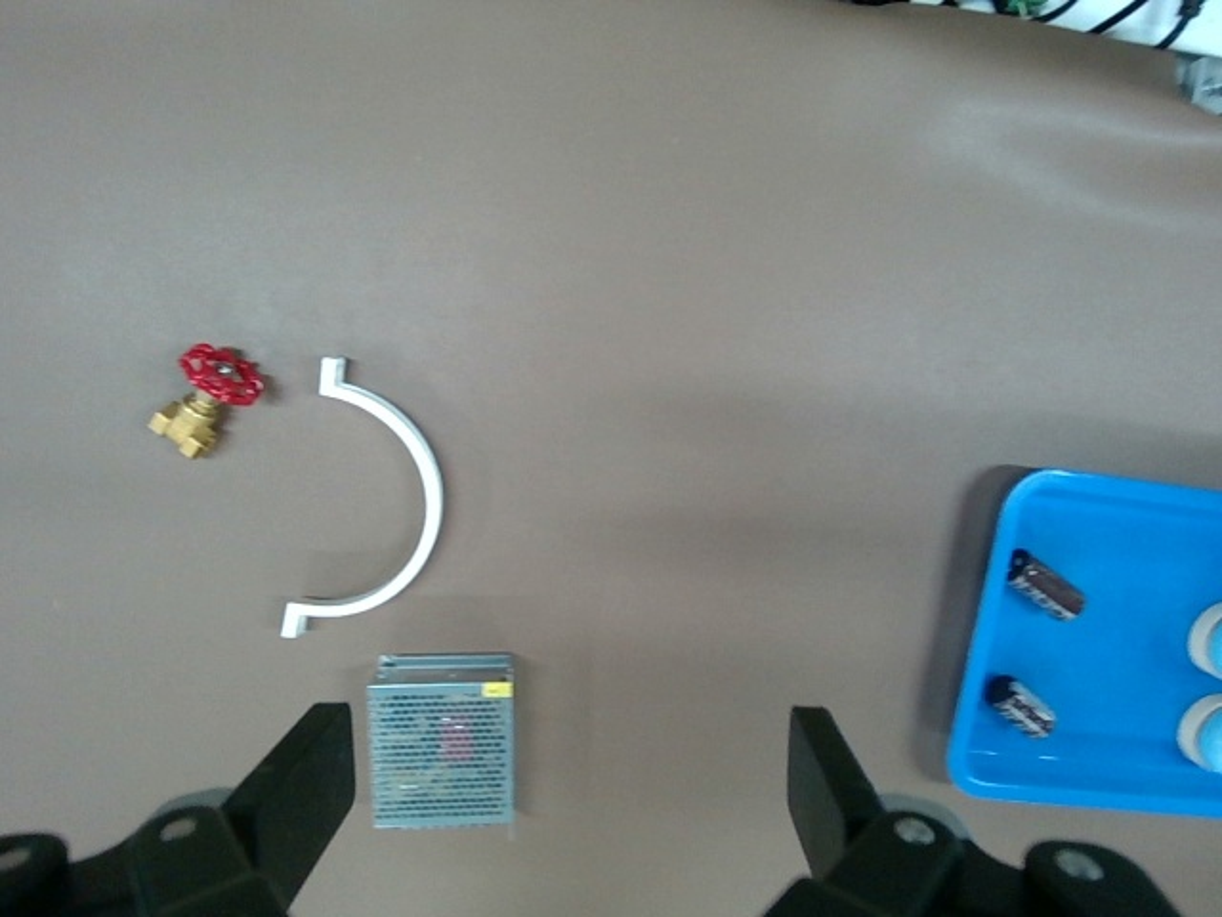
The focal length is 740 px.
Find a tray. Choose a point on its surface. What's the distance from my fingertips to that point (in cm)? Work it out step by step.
Where the fingertips would meet: at (570, 746), depth: about 16.4 cm
Tray: at (1098, 650), depth: about 59.8 cm
Ahead = object depth - fingertip depth = 59.8 - 16.4 = 43.4 cm
Right of the fingertips: about 40.3 cm
Down from the fingertips: about 8.8 cm
Distance = sqrt(ahead^2 + right^2 + down^2) = sqrt(43.4^2 + 40.3^2 + 8.8^2) = 59.9 cm
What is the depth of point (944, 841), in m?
0.102
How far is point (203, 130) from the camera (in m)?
0.483
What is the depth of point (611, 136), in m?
0.507
